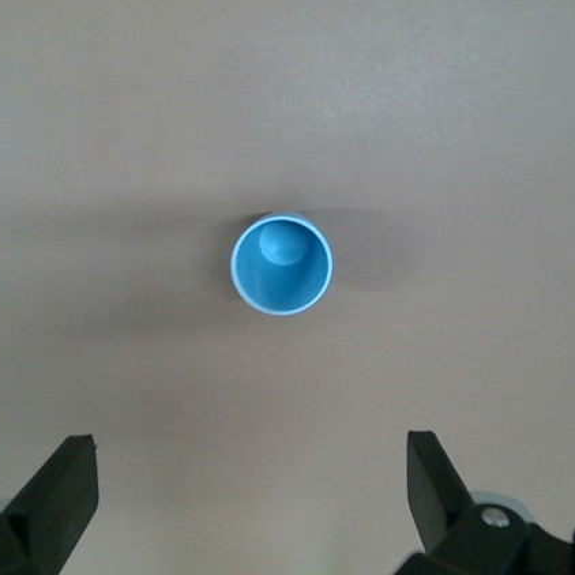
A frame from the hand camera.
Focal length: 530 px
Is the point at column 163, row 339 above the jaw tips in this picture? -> Yes.
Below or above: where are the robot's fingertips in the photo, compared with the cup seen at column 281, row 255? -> Below.
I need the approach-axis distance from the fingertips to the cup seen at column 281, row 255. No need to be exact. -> Roughly 13 inches.
